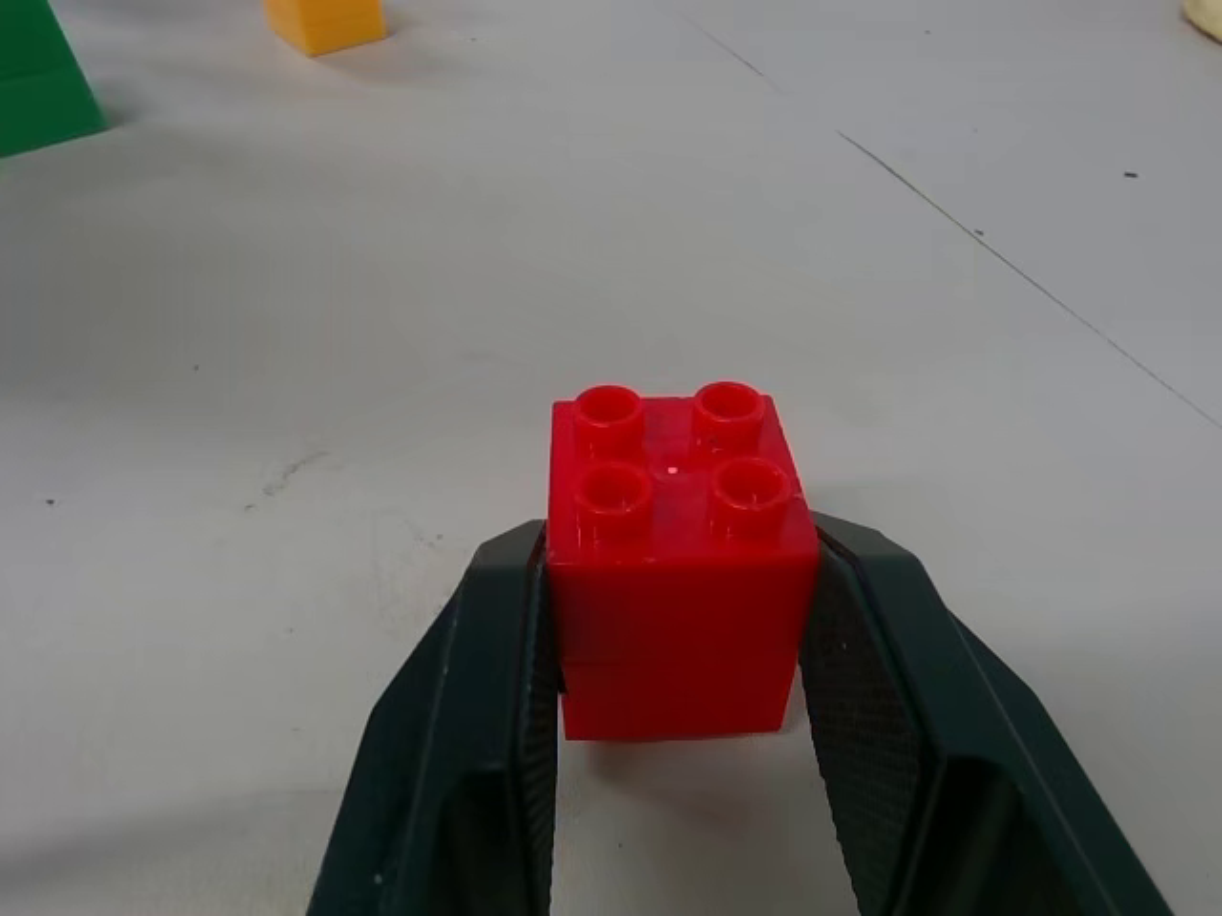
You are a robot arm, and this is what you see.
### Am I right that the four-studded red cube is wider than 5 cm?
No.

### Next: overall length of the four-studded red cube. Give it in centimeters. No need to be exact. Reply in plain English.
Somewhere around 4 cm.

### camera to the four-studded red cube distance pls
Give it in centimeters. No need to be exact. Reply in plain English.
It's 8 cm away.

